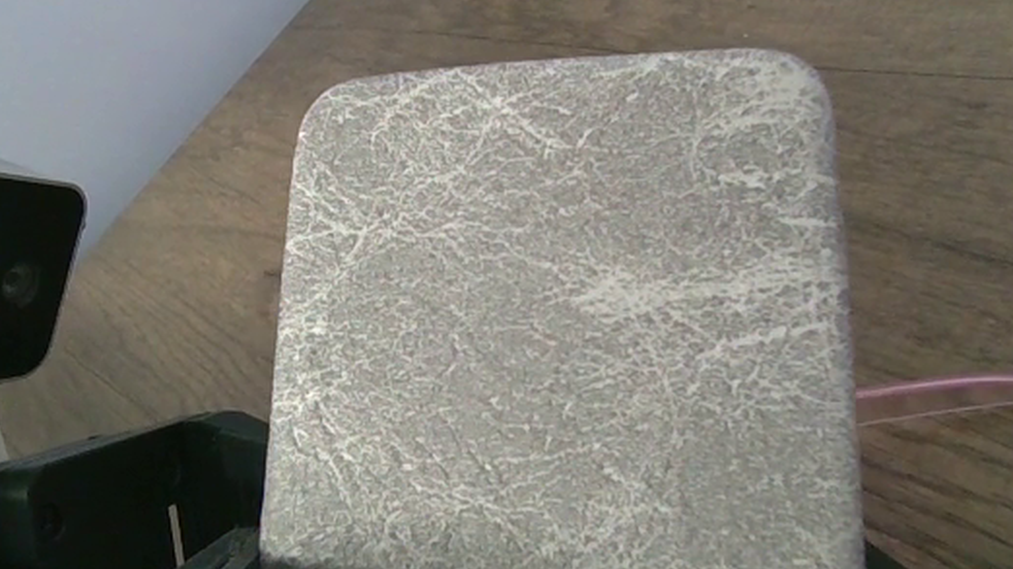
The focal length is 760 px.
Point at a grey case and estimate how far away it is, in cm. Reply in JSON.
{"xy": [559, 379], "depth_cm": 8.3}
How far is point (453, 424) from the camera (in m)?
0.084
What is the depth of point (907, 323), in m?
0.247
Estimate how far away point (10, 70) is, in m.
0.531
